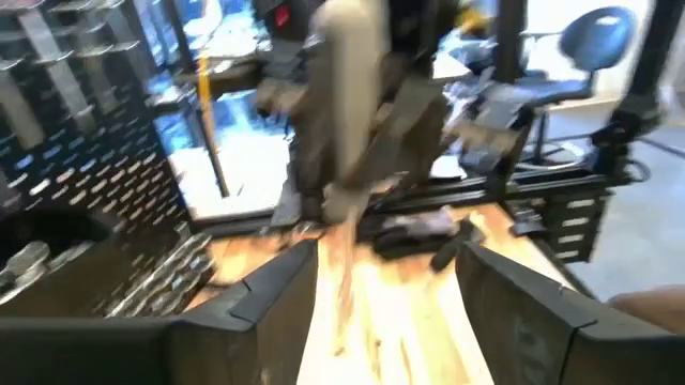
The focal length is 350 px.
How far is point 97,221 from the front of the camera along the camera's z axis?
10.91 inches

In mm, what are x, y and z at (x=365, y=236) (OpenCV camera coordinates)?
(35, 73, 620)

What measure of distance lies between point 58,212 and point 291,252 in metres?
0.30

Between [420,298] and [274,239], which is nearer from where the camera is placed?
[420,298]

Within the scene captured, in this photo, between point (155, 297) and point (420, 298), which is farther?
point (420, 298)

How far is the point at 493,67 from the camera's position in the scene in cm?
57.2

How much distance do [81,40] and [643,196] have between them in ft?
8.17

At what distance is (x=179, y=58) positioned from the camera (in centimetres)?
91.8

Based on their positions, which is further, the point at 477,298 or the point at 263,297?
the point at 477,298

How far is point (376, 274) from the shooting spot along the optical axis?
1.810 ft

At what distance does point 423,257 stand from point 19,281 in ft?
1.60

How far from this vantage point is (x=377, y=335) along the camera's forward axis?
44.8 cm

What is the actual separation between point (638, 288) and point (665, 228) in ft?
1.70

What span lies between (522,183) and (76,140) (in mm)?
735

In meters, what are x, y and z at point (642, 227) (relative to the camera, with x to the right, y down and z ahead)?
(1.460, 0.153, 1.684)

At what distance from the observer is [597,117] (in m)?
2.88

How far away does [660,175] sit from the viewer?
2.08m

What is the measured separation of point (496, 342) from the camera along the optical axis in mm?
81

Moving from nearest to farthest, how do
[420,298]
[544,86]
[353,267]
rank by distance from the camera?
[420,298]
[353,267]
[544,86]

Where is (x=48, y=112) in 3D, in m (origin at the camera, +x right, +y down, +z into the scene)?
(-0.281, -0.079, 0.324)

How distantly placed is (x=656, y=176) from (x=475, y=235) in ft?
7.36

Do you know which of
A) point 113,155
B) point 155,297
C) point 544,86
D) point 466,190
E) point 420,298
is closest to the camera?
point 113,155

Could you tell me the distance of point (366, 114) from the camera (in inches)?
6.42
